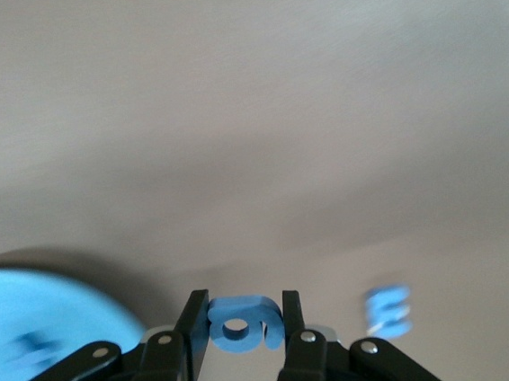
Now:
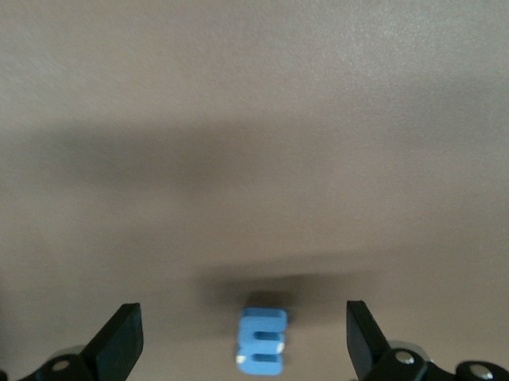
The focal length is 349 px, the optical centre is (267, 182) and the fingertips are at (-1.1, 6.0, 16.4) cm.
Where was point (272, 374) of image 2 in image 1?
[404, 332]
